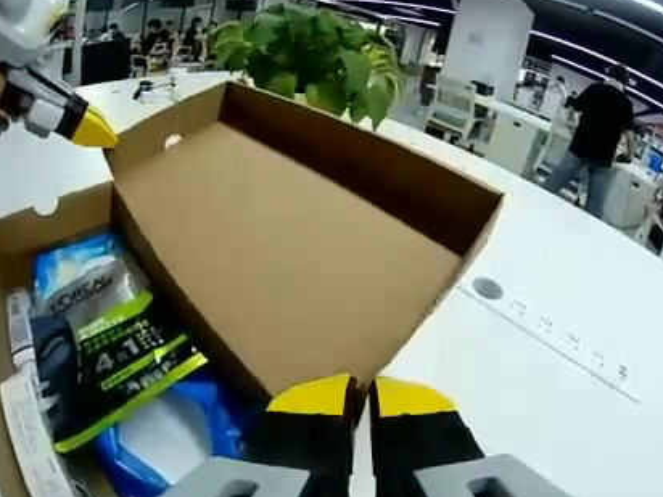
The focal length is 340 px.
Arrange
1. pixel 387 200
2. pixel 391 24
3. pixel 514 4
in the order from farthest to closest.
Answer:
1. pixel 391 24
2. pixel 514 4
3. pixel 387 200

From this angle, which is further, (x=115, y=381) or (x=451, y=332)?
(x=451, y=332)

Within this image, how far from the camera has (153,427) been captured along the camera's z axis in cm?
15.8

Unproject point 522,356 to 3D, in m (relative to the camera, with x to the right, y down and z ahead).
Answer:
(0.191, 0.114, 0.295)

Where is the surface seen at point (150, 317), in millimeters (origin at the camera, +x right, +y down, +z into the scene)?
(-125, 49, 207)

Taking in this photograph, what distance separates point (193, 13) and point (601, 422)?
23.804 feet

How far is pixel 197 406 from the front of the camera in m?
0.165

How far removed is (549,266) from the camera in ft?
1.480

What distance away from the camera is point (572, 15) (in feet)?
10.617

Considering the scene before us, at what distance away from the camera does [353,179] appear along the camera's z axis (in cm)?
23.9

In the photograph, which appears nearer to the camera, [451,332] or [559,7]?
[451,332]

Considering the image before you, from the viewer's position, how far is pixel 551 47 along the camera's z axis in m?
4.038

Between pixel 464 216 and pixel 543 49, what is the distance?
20.354 ft

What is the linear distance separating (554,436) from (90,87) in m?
1.738

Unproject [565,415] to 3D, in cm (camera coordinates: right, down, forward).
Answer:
(21.3, 16.2, 23.2)

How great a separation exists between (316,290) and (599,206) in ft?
9.267

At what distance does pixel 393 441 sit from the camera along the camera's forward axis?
0.074 meters

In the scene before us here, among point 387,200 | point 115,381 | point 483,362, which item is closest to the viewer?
point 115,381

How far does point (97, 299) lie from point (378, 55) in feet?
1.831

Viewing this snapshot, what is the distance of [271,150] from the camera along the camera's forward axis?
0.279m

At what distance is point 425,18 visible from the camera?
4837 mm

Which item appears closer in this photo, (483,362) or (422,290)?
(422,290)

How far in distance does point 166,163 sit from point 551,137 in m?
3.035
